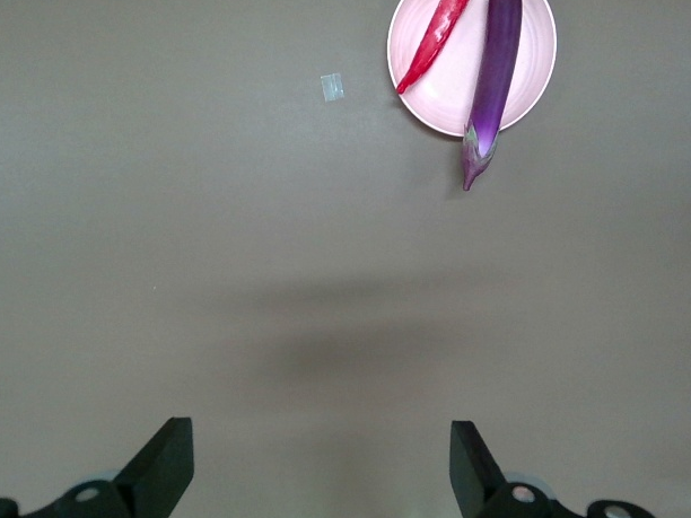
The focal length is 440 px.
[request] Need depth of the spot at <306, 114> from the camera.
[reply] 545 millimetres
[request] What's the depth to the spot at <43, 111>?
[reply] 547 millimetres
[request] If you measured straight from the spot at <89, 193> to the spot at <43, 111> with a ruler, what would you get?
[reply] 112 millimetres
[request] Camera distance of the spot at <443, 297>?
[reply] 582 millimetres
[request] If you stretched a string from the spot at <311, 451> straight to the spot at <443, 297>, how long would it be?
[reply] 291 millimetres
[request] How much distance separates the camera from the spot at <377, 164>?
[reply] 554 millimetres
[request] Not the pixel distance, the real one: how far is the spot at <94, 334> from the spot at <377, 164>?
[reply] 446 millimetres
